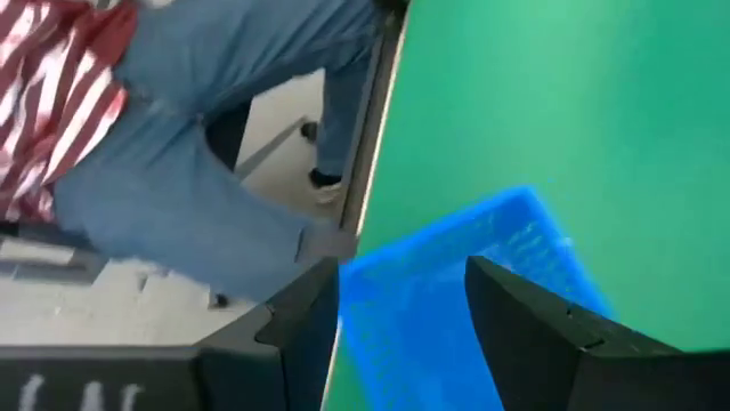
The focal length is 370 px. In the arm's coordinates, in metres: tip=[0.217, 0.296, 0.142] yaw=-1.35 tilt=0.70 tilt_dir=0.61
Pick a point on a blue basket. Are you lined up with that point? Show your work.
Blue basket: pixel (412, 343)
Where the gripper would land if lowered straight down: (446, 294)
Error right in the picture ≈ -0.022 m
Error up in the picture ≈ -0.028 m
Picture right, in the arm's axes = (cos(yaw), sin(yaw)) = (cos(-1.35), sin(-1.35)) = (0.219, -0.976)
Picture up, in the arm's axes = (-sin(yaw), cos(yaw)) = (0.976, 0.219)
Move = error right × picture right + error up × picture up = -0.022 × (0.219, -0.976) + (-0.028) × (0.976, 0.219) = (-0.032, 0.015) m
Target = tip + move = (0.217, 0.296) + (-0.032, 0.015) = (0.185, 0.311) m
Distance to move = √((-0.032)² + 0.015²) = 0.035 m
Lined up (within 0.02 m)? 0.035 ≥ 0.02, so no
